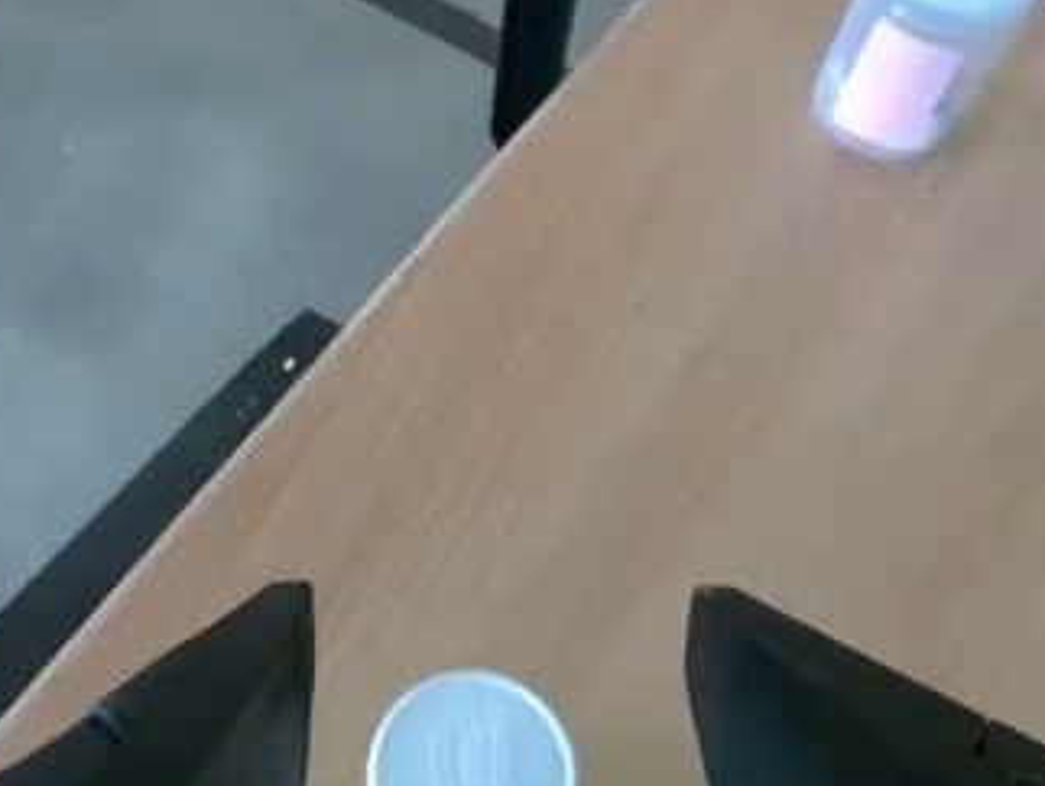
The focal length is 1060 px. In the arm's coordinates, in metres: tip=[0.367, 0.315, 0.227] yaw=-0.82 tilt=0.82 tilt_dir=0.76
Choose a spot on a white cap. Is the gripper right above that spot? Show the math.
White cap: pixel (472, 784)
Where the gripper would land: (508, 707)
Offset right in the picture ≈ -0.005 m
Offset up in the picture ≈ -0.009 m
Picture right, in the arm's axes = (cos(yaw), sin(yaw)) = (cos(-0.82), sin(-0.82)) = (0.682, -0.731)
Picture up, in the arm's axes = (-sin(yaw), cos(yaw)) = (0.731, 0.682)
Move = offset right · picture right + offset up · picture up = -0.005 · (0.682, -0.731) + (-0.009) · (0.731, 0.682) = (-0.010, -0.002) m
New position = tip + move = (0.367, 0.315) + (-0.010, -0.002) = (0.357, 0.313) m
Distance to move = √((-0.010)² + (-0.002)²) = 0.010 m
Lined up (within 0.02 m)? 0.010 < 0.02, so yes
